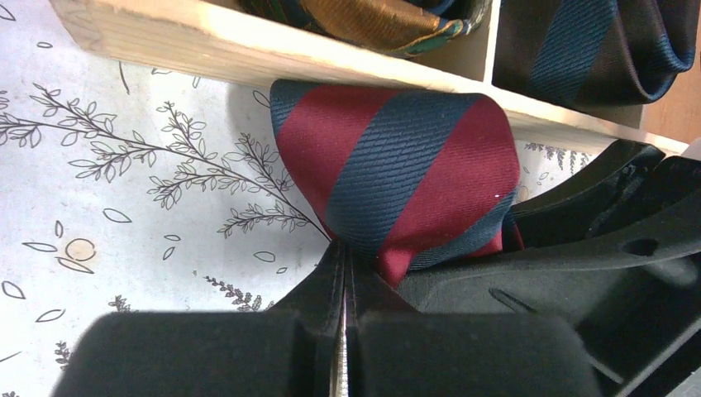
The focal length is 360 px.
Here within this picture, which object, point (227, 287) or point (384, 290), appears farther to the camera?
point (227, 287)

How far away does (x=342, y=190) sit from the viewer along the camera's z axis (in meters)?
0.104

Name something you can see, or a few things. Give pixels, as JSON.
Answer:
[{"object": "tie", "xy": [398, 165]}]

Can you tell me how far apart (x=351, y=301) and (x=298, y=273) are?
0.065m

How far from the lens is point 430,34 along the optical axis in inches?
3.10

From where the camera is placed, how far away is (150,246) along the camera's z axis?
11.8 centimetres

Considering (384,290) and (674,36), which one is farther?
(674,36)

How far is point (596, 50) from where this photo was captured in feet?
0.393

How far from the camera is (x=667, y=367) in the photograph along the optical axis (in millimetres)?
117

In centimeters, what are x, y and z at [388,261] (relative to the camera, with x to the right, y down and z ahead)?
(1.1, 1.8, 11.0)

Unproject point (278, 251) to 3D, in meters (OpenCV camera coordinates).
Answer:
(-0.029, 0.019, 0.140)

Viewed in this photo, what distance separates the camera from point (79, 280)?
11.0 centimetres

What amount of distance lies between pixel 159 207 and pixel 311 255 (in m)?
0.059

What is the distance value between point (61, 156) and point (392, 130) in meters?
0.098

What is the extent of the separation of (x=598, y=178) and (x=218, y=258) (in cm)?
15.7

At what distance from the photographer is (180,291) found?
4.90 inches

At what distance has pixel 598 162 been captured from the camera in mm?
157

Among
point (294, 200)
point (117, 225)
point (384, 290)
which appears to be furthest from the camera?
point (294, 200)
